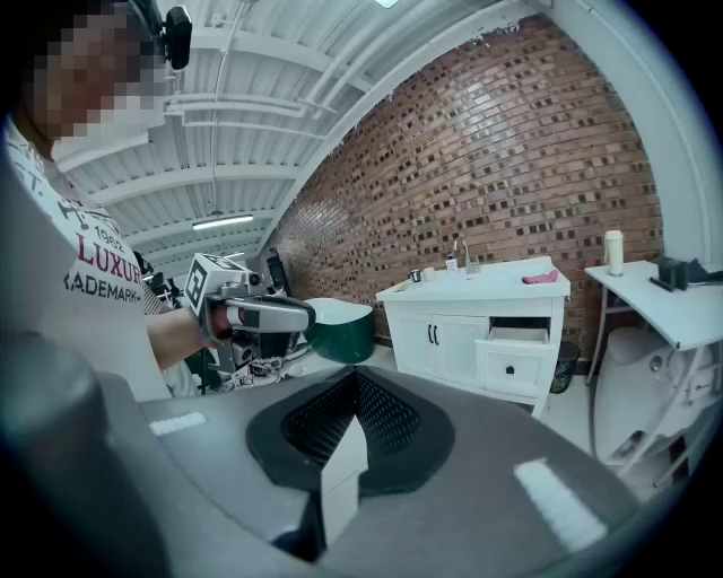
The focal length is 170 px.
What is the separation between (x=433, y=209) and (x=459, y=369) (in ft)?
4.185

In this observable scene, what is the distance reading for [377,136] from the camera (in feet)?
5.149

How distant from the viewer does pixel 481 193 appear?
41.57 inches

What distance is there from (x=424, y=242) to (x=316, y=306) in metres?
1.668

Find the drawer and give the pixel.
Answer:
(516, 360)

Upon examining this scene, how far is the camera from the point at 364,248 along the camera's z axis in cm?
209.2

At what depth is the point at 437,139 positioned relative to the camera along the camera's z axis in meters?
1.152

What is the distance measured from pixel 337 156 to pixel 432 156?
1.474m

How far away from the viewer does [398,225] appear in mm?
1675

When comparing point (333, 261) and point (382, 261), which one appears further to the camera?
point (333, 261)

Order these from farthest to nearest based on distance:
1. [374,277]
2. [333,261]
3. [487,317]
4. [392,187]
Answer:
[333,261], [374,277], [392,187], [487,317]

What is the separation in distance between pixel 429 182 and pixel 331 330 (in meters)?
1.725

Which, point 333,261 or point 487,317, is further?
point 333,261

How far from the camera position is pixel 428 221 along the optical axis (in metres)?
1.433

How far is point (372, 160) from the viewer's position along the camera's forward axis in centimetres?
171.4

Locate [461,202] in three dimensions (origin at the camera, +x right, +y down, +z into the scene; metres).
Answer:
(0.811, -0.648, 1.186)

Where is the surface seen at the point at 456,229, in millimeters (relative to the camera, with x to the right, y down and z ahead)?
(795, -441, 1272)

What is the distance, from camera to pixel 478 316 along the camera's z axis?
2.566 feet
